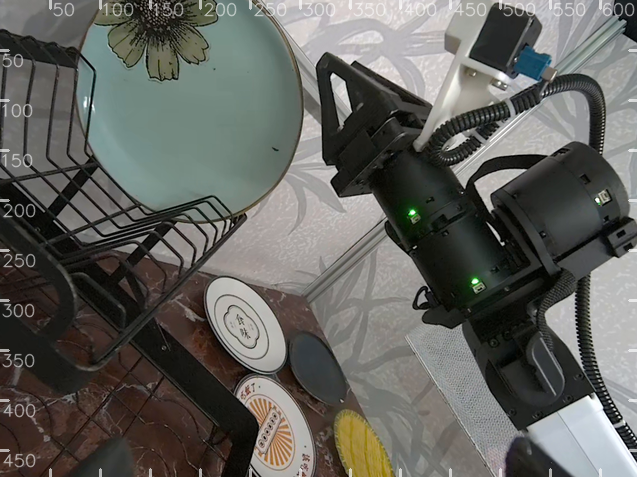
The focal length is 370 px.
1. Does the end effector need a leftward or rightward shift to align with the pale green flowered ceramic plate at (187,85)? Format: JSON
{"estimate": "left"}
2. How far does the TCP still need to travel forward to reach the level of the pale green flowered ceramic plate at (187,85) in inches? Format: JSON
{"estimate_in": 11.9}
